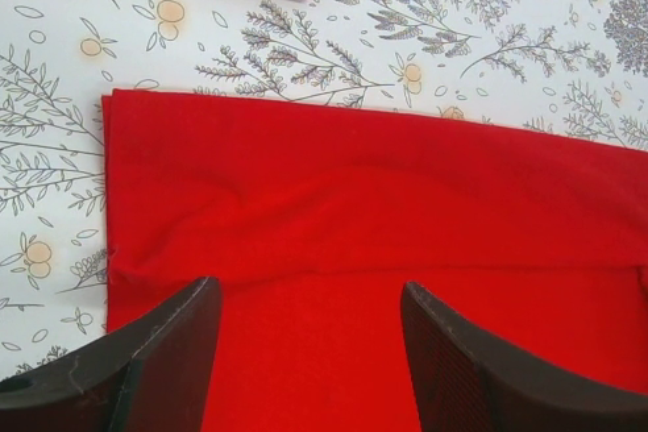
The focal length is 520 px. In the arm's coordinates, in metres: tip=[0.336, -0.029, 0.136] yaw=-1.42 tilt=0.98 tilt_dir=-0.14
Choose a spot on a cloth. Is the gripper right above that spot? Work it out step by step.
Cloth: pixel (553, 237)
Going straight down, the gripper lands at: (222, 274)
Error right in the picture ≈ 0.221 m
Error up in the picture ≈ 0.021 m
Picture right, in the arm's axes = (cos(yaw), sin(yaw)) = (cos(-1.42), sin(-1.42)) = (0.150, -0.989)
Picture up, in the arm's axes = (-sin(yaw), cos(yaw)) = (0.989, 0.150)
Move = error right · picture right + error up · picture up = 0.221 · (0.150, -0.989) + 0.021 · (0.989, 0.150) = (0.054, -0.215) m
Goal = tip + move = (0.336, -0.029) + (0.054, -0.215) = (0.390, -0.244) m
Length of the move = √(0.054² + (-0.215)²) = 0.222 m
Lined up (within 0.02 m)? 0.222 ≥ 0.02, so no
